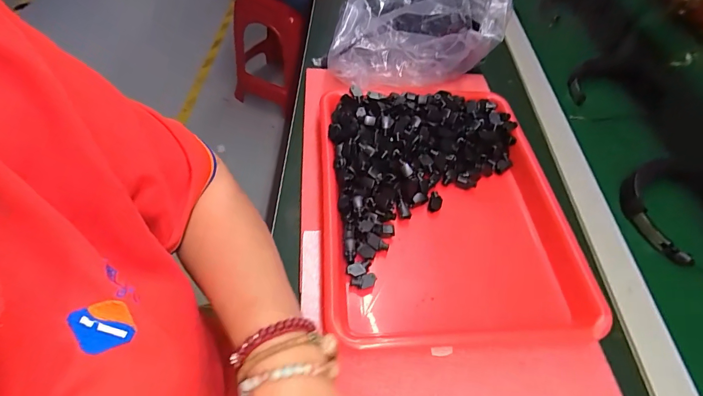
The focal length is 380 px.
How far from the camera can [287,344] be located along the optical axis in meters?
0.239

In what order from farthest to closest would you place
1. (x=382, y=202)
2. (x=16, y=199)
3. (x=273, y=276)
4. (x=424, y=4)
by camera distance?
1. (x=424, y=4)
2. (x=382, y=202)
3. (x=273, y=276)
4. (x=16, y=199)

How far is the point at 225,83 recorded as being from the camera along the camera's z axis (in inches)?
62.68

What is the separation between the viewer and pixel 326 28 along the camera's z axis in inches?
42.10

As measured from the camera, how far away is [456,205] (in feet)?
1.415

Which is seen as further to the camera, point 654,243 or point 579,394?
point 654,243

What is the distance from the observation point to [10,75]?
0.163 metres

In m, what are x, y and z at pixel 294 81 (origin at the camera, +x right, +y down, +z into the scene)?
(-0.203, -0.416, 1.355)

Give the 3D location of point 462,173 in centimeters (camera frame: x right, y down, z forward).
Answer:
(13.0, -2.9, 44.5)

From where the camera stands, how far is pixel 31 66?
0.165 metres

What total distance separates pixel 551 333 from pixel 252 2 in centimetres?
125.3

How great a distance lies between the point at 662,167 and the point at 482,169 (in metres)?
0.250

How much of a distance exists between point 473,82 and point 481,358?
1.381 feet

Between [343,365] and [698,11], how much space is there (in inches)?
38.96

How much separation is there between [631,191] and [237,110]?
1.470 m

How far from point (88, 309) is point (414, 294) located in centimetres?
26.4

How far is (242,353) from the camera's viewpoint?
0.779 feet

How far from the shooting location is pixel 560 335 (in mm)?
325

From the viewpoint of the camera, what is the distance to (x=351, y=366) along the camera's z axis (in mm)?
318

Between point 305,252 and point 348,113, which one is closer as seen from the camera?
point 305,252

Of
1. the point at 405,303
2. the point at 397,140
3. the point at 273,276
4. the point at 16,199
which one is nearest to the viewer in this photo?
the point at 16,199

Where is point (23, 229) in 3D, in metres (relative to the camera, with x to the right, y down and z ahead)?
(-0.140, 0.013, 0.161)

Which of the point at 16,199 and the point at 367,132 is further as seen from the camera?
the point at 367,132
